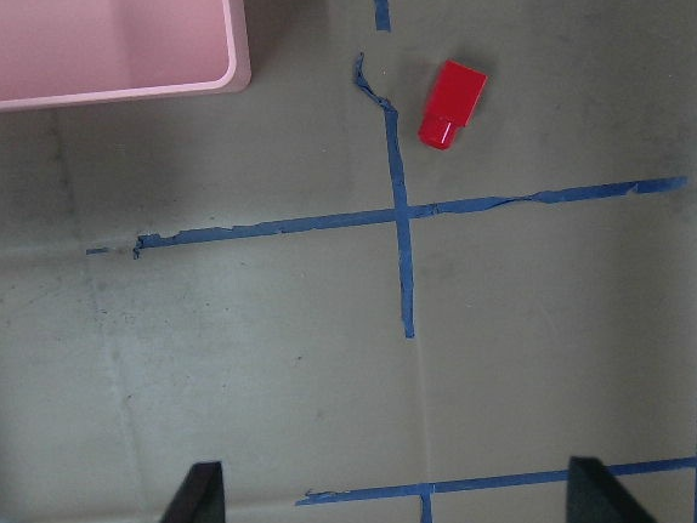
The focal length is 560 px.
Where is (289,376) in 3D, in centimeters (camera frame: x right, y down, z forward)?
(-4.9, 9.5, 46.5)

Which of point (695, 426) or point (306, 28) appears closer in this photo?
point (306, 28)

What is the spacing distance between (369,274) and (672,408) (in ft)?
0.910

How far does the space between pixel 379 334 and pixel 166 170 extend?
21.0 centimetres

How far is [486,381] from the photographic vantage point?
0.464 meters

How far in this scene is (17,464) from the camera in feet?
1.586

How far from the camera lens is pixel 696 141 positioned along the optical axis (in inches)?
16.75

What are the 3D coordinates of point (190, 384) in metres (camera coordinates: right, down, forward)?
(-0.131, 0.102, 0.468)

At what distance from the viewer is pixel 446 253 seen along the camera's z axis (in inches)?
17.47

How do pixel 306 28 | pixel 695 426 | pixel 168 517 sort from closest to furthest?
pixel 168 517, pixel 306 28, pixel 695 426

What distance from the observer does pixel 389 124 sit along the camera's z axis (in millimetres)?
425

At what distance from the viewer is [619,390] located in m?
0.464

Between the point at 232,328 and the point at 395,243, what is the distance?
0.148 metres

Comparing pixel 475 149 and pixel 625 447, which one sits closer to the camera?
pixel 475 149

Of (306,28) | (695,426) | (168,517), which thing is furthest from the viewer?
(695,426)

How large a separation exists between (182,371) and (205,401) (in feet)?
0.103

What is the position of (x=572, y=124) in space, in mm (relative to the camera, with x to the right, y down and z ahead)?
(168, -103, 424)

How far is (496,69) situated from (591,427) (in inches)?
11.88

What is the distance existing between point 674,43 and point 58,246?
49.1 centimetres

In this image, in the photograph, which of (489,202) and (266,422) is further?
(266,422)

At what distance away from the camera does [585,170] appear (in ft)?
1.412

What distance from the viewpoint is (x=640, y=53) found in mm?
414

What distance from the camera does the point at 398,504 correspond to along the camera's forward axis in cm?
48.7
